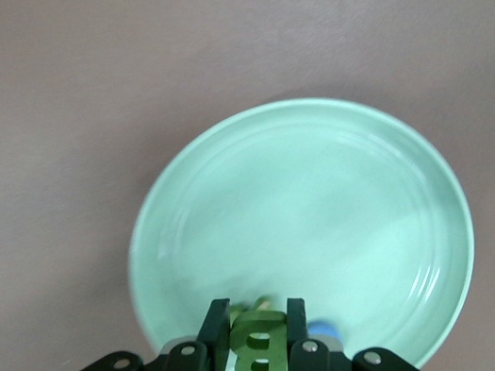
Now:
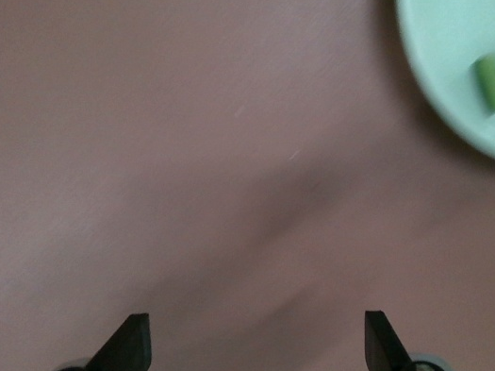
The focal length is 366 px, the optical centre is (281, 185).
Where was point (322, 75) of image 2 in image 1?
[85, 303]
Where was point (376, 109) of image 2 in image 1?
[134, 334]
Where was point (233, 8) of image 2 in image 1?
[0, 243]
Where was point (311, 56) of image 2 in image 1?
[74, 287]
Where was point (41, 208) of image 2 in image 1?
out of view
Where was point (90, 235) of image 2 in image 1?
out of view
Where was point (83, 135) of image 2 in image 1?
out of view
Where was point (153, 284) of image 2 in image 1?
out of view
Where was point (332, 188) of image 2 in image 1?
out of view
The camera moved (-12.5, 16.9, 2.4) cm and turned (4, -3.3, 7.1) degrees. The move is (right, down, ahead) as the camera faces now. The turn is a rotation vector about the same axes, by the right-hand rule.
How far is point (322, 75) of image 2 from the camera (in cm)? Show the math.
Same point in image 1: (85, 303)
Lens distortion: small
Corrected for the turn = (85, 303) rotated by (-4, 3.3, -7.1) degrees = (124, 350)
Shift in y = 350 - 75 = 275 px
Pixels from centre = 350 - 185 = 165 px
Depth = (focal length * move down - pixels from centre * move ahead) / shift = (366 * 16.9 - 165 * 2.4) / 275 = (6185.4 - 396) / 275 = 5789.4 / 275 = 21.1 cm
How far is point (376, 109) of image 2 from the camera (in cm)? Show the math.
Same point in image 1: (134, 334)
Lens distortion: small
Corrected for the turn = (134, 334) rotated by (-4, 3.3, -7.1) degrees = (175, 377)
Shift in y = 377 - 109 = 268 px
Pixels from centre = 377 - 185 = 192 px
Depth = (focal length * move down - pixels from centre * move ahead) / shift = (366 * 16.9 - 192 * 2.4) / 268 = (6185.4 - 460.8) / 268 = 5724.6 / 268 = 21.4 cm
